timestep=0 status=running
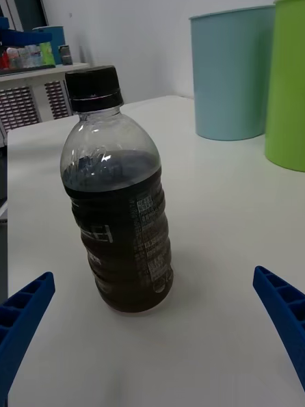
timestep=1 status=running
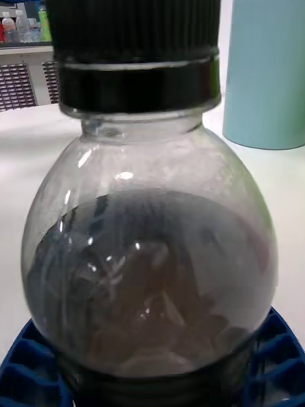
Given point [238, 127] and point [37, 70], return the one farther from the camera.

Probably point [37, 70].

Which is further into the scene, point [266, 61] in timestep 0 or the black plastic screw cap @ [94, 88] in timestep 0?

Point [266, 61] in timestep 0 is further.

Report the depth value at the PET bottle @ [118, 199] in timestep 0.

Approximately 16.4cm.

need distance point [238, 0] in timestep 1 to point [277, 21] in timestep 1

I'd say 6.9cm.

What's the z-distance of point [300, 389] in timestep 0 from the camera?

Close to 16.4cm.

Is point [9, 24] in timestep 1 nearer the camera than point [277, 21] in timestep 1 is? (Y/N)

N.

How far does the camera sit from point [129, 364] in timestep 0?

Close to 18.8cm.

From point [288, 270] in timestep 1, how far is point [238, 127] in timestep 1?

Just about 29.0cm.

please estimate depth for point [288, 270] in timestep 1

The depth is 22.3cm.

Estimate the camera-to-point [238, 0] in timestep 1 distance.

Point [238, 0] in timestep 1 sits about 36.8cm away.

